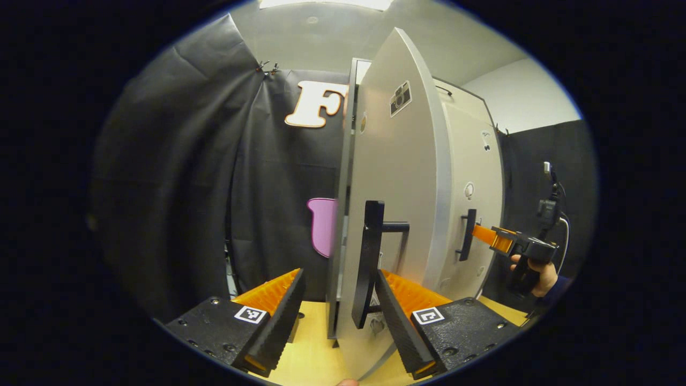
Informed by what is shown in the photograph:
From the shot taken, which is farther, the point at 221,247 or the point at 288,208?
the point at 288,208

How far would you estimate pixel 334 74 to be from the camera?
2.082 feet

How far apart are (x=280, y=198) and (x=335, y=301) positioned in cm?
45.4

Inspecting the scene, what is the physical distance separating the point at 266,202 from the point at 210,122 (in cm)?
39.3

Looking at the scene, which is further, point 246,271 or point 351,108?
point 246,271

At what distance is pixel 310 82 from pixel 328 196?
615 mm

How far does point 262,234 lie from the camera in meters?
0.60

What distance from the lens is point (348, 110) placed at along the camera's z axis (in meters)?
0.34

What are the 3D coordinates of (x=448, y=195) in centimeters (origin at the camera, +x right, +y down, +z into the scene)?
(7.3, 0.0, 10.1)

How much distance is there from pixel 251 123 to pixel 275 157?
0.20 metres

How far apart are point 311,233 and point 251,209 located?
252mm

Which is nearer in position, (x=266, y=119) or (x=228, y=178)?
(x=228, y=178)

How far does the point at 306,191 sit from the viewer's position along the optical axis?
632 millimetres

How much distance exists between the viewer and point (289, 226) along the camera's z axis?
626 millimetres

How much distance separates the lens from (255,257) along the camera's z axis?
566 millimetres

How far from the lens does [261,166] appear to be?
597 millimetres

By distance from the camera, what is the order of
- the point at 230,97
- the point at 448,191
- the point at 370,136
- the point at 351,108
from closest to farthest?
the point at 448,191 < the point at 370,136 < the point at 351,108 < the point at 230,97

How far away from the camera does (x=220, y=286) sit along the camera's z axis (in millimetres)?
407

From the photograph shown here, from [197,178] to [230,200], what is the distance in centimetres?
17.2

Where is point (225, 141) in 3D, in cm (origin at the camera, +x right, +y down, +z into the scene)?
(-40.3, -21.5, 46.6)

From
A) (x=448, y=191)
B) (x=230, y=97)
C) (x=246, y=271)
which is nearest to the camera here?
(x=448, y=191)

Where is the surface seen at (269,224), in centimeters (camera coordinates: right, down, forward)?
(-27.8, 12.7, 60.9)

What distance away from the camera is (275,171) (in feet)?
2.02
